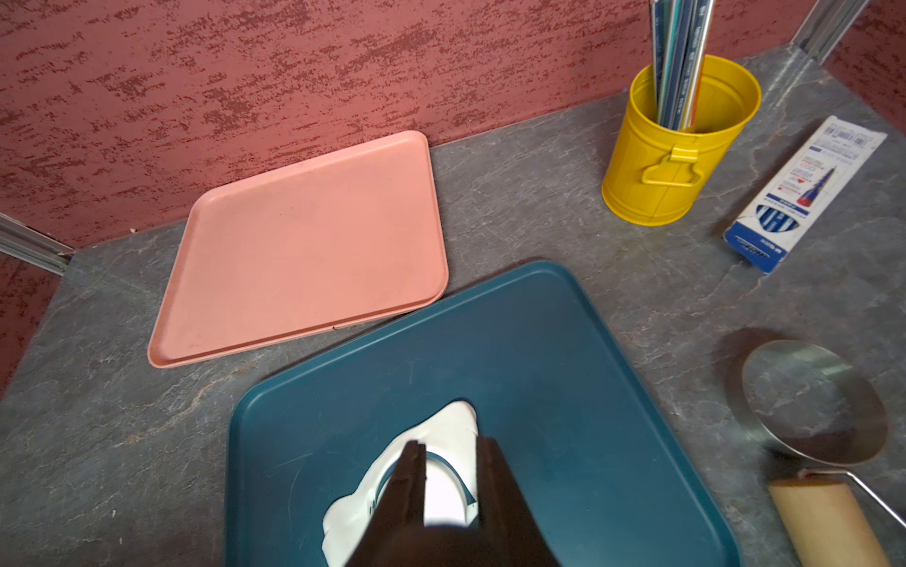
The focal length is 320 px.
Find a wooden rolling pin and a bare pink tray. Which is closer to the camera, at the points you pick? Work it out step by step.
Wooden rolling pin: at (819, 528), depth ≈ 19.4 cm
Bare pink tray: at (313, 244), depth ≈ 42.2 cm
Comparison: 19.4 < 42.2
Closer to the camera: wooden rolling pin
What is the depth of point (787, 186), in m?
0.311
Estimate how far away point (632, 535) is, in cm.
23.2
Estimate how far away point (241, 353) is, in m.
0.374
